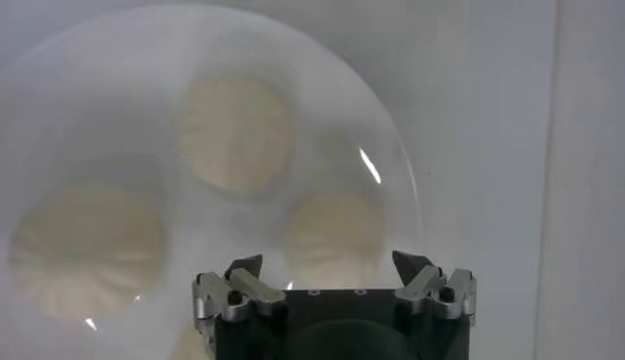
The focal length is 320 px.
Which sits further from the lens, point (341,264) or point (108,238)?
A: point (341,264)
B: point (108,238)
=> A
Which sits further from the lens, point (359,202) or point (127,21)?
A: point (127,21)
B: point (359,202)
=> B
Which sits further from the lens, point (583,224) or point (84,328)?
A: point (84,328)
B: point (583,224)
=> B
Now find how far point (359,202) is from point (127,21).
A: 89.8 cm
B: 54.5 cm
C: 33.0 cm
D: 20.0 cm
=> D
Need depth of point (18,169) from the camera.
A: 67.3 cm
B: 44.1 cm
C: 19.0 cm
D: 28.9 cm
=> C
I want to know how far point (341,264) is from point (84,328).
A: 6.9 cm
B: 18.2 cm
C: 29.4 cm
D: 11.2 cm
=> B
